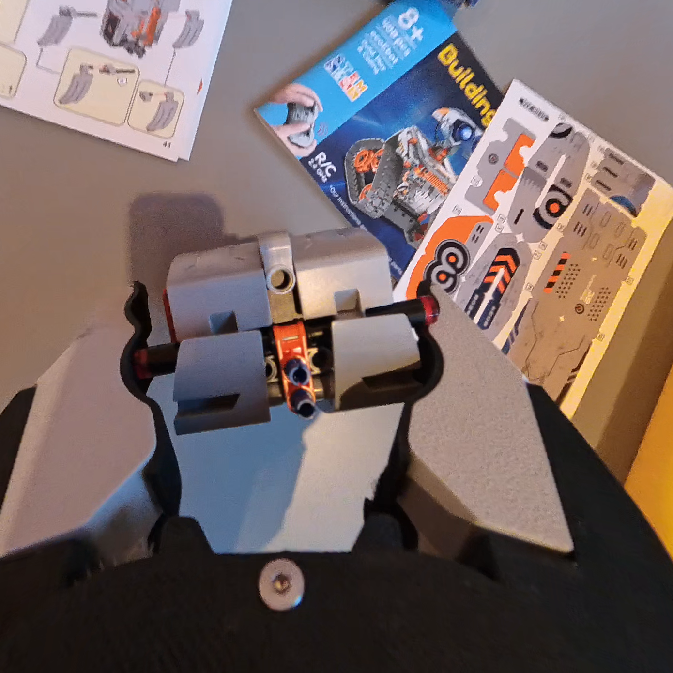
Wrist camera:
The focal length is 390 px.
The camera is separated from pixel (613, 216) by 0.258 meters.
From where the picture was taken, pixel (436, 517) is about 0.071 meters away.
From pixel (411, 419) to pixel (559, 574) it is 0.031 meters.
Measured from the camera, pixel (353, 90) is 0.211 meters away.
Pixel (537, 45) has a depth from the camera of 0.245 meters.
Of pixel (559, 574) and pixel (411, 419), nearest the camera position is pixel (559, 574).
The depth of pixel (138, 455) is 0.068 meters.
